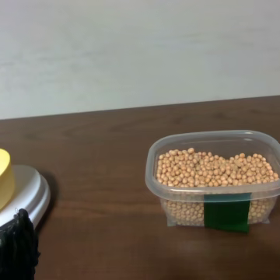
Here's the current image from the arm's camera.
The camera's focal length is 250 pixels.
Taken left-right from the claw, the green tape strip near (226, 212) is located eight centimetres right.
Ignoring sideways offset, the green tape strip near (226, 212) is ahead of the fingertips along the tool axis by fourteen centimetres.
